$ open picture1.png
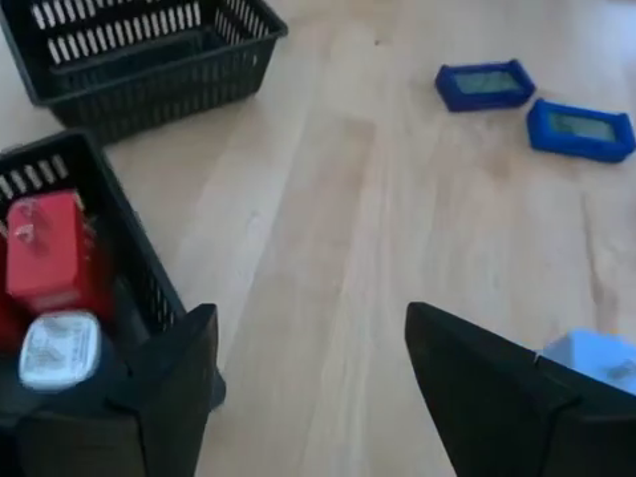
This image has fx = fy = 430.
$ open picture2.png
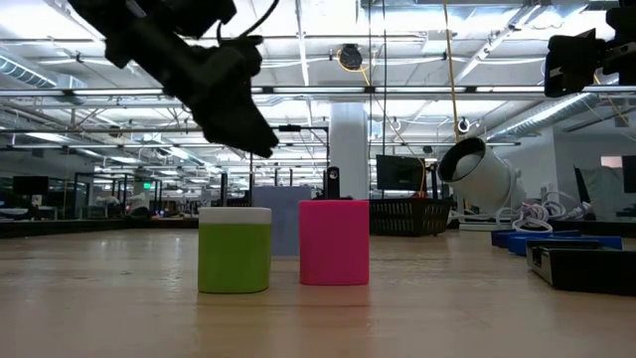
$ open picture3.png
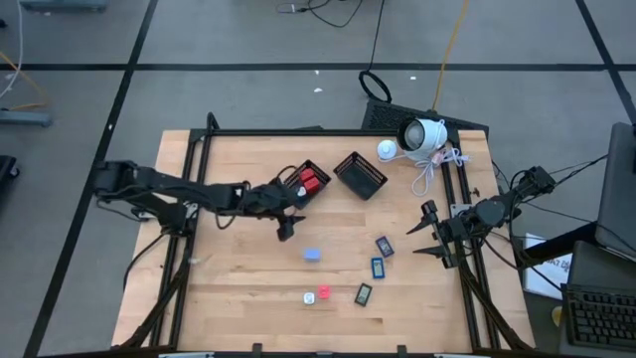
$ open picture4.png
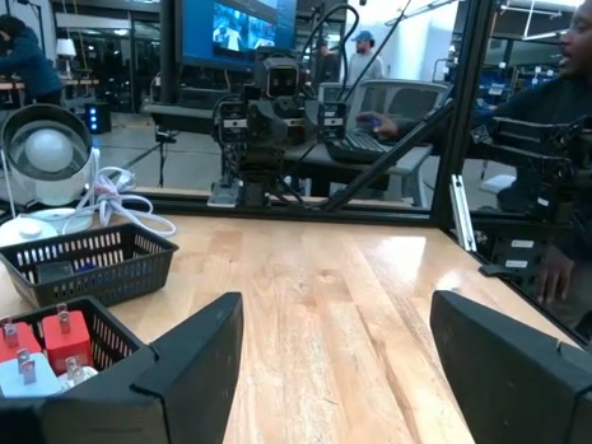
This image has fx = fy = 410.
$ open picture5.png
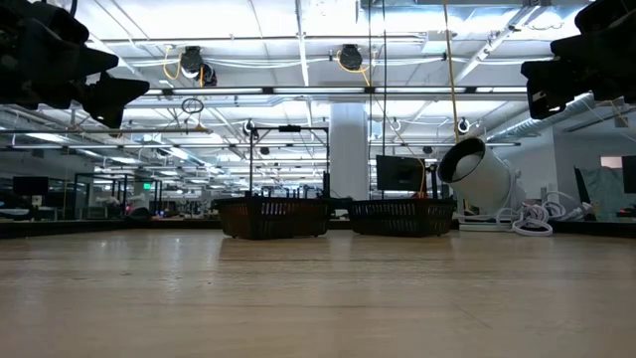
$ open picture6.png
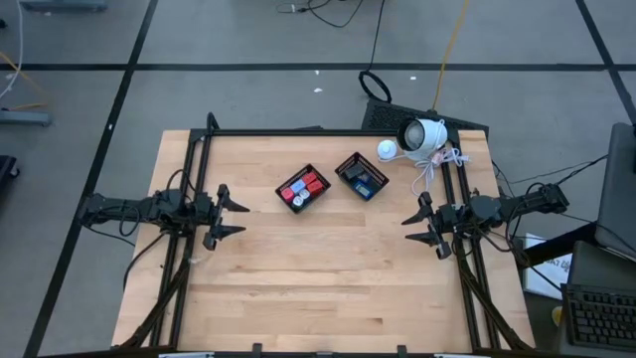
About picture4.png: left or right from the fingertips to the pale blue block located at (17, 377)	Left
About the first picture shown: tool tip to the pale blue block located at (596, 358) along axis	4.3 cm
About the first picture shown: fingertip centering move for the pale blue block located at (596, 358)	11.6 cm to the right, then 4.3 cm down
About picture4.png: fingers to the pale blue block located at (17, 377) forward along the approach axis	10.7 cm
